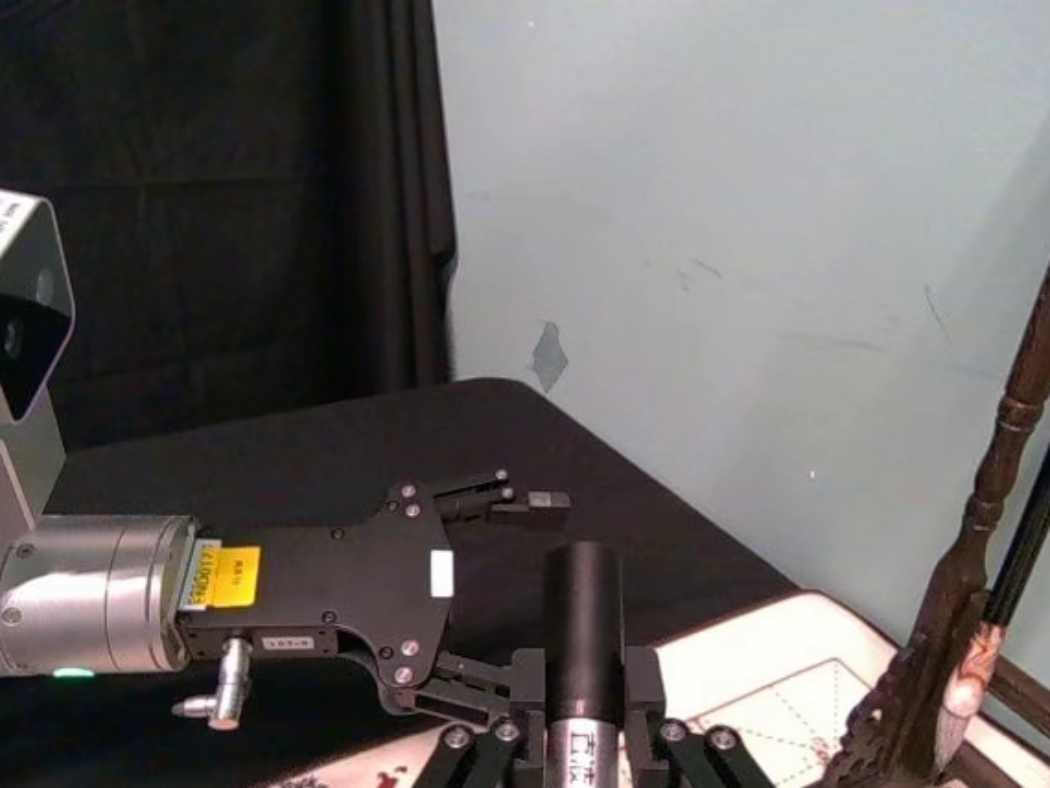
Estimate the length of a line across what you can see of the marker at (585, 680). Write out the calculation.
True size ~ 1.7 cm
Endpoints: (546, 680), (623, 680)
Size in the image = 623 - 546 = 77 px
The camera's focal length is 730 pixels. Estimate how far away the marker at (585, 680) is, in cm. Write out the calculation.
Distance from the camera = focal length * true size / size in the image = 730 * 1.7 / 77 = 16.1 cm
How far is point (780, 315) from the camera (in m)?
0.47
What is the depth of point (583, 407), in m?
0.70
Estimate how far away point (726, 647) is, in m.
0.42
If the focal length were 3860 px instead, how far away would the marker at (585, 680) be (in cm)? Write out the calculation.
Distance from the camera = focal length * true size / size in the image = 3860 * 1.7 / 77 = 85.2 cm
